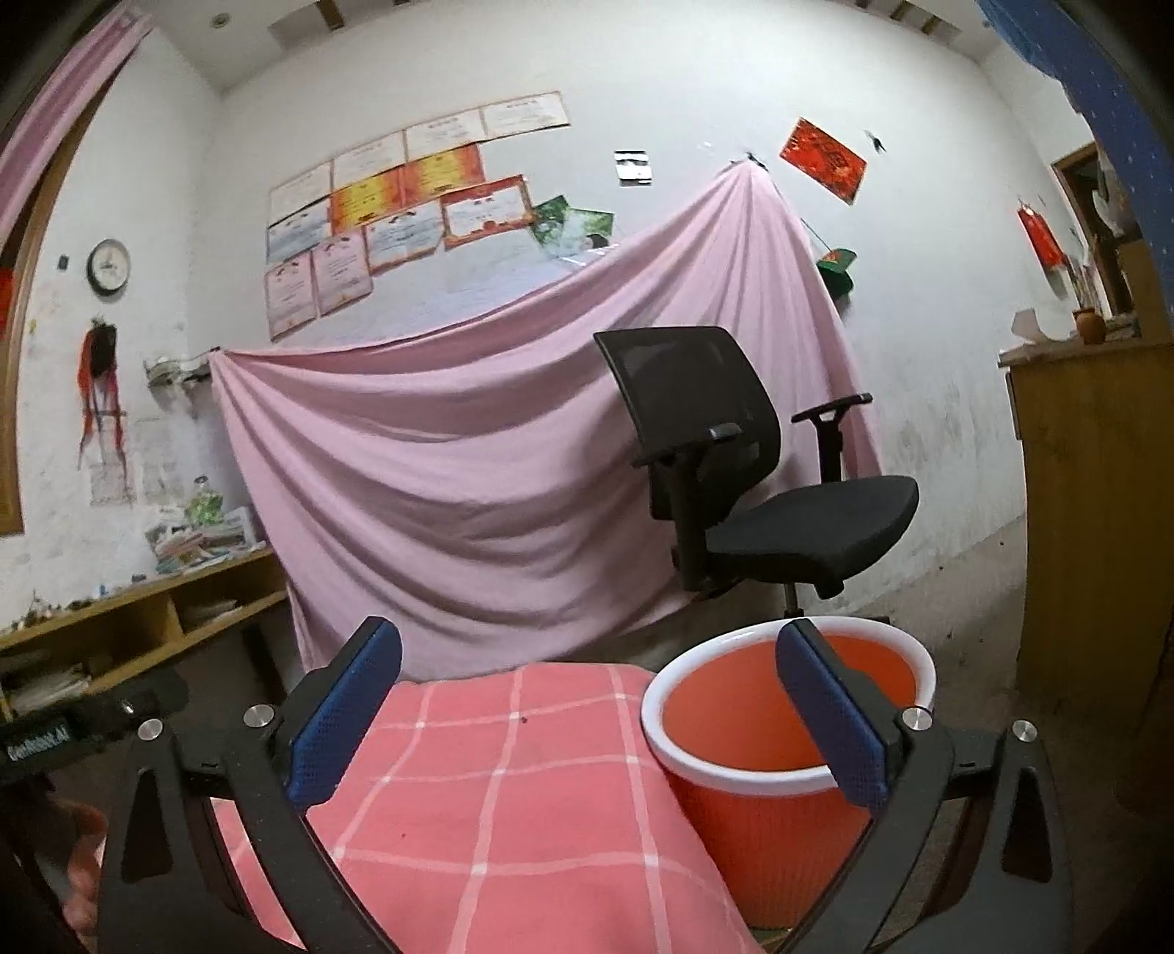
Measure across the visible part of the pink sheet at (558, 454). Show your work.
Real size ~ 92.1 cm
Endpoints: (505, 307), (622, 631)
Size in the image = sqrt((622 - 505)**2 + (631 - 307)**2) = 344 px
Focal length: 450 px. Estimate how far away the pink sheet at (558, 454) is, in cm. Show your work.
Distance = focal length * real size / size in the image = 450 * 92.1 / 344 = 120.5 cm
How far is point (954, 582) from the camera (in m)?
1.123
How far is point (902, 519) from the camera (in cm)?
67.7
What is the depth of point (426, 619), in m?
1.127
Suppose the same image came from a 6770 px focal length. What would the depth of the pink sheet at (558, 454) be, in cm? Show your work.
Distance = focal length * real size / size in the image = 6770 * 92.1 / 344 = 1812.5 cm
